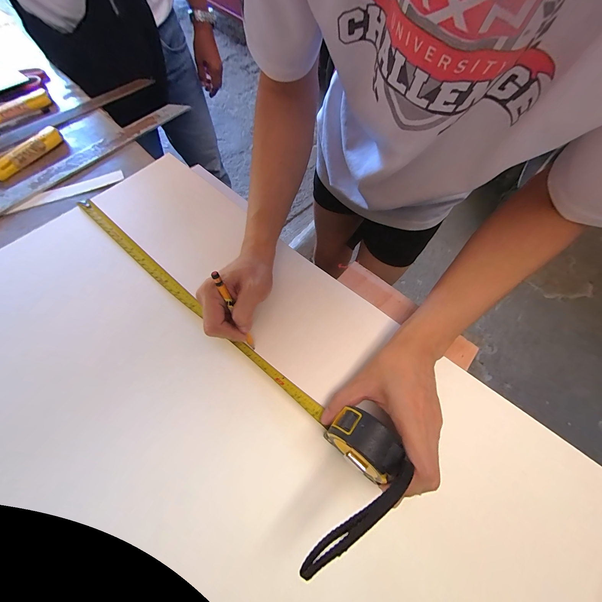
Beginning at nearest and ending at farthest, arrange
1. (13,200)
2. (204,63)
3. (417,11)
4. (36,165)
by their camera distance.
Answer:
1. (417,11)
2. (13,200)
3. (36,165)
4. (204,63)

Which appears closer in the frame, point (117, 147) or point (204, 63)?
point (117, 147)

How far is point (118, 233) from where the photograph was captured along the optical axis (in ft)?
1.229

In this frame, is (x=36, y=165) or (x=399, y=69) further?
(x=36, y=165)

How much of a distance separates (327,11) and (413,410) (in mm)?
351

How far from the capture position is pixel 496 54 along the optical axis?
172 mm

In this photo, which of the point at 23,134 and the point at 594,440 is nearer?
the point at 23,134

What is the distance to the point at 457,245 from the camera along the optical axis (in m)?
1.369

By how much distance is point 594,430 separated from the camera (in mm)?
1063

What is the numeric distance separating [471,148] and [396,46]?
0.368 ft

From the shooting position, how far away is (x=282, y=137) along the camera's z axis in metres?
0.328

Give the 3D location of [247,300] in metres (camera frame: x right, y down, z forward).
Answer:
(-0.056, -0.001, 0.266)

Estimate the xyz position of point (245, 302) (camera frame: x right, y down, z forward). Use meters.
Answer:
(-0.058, 0.002, 0.266)

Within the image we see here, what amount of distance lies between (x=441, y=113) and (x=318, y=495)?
0.363 metres

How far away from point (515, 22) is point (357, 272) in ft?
0.845

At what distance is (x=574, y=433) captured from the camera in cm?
104.8

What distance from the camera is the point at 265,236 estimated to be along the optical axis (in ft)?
1.039

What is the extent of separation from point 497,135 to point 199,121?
903mm

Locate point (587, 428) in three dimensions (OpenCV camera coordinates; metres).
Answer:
(1.189, 0.527, 1.065)

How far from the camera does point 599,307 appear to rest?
1.303 meters

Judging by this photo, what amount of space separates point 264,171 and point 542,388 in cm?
141.4

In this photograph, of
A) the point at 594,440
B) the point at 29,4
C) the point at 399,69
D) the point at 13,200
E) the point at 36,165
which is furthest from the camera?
the point at 594,440

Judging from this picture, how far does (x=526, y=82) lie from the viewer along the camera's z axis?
0.196 m
